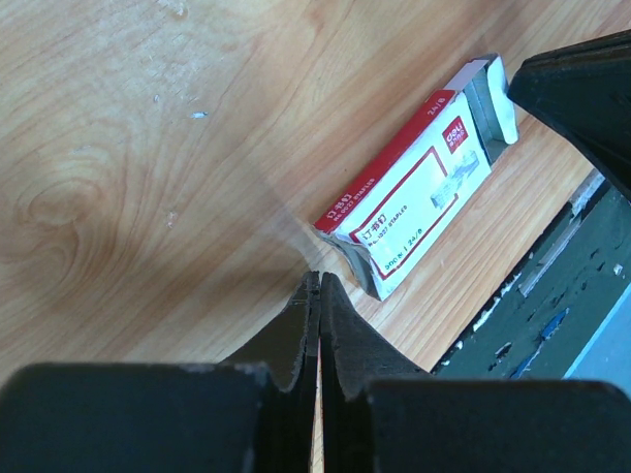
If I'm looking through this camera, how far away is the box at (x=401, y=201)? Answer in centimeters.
14.9 centimeters
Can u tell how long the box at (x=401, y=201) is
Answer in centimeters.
8.4 centimeters
